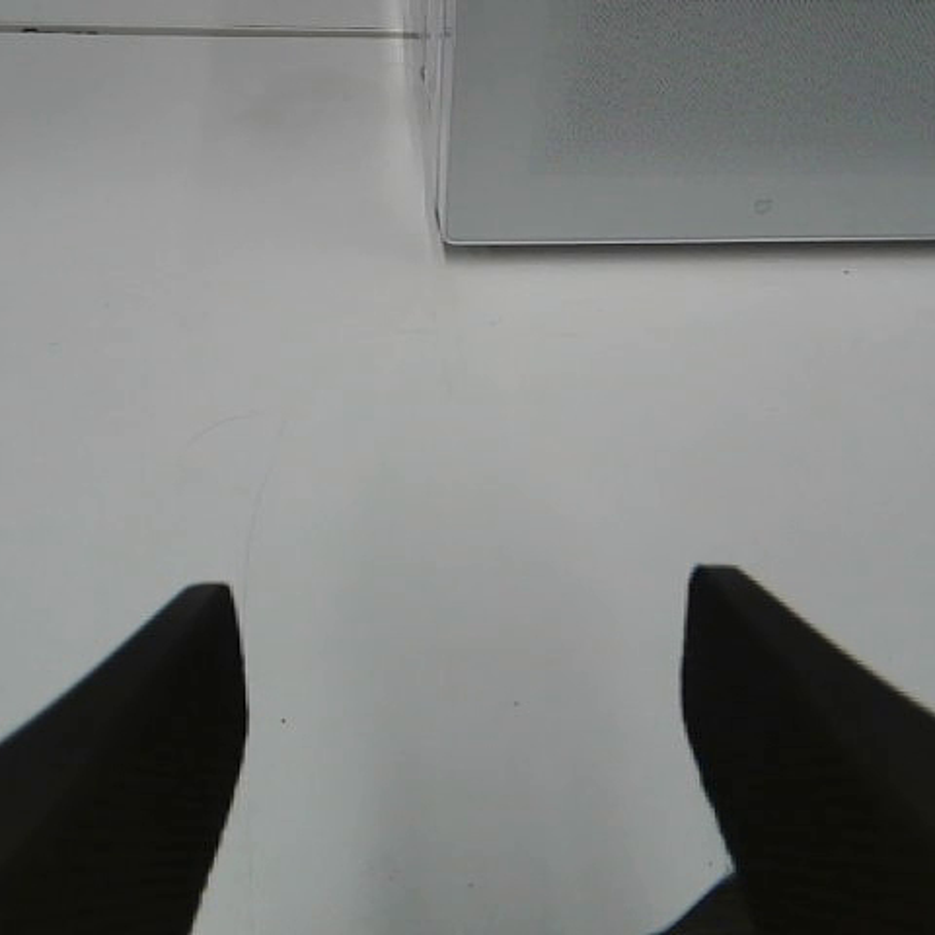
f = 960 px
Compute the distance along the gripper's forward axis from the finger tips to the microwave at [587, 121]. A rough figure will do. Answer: 0.38 m.
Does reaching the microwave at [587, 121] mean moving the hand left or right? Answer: Pretty sure it's right.
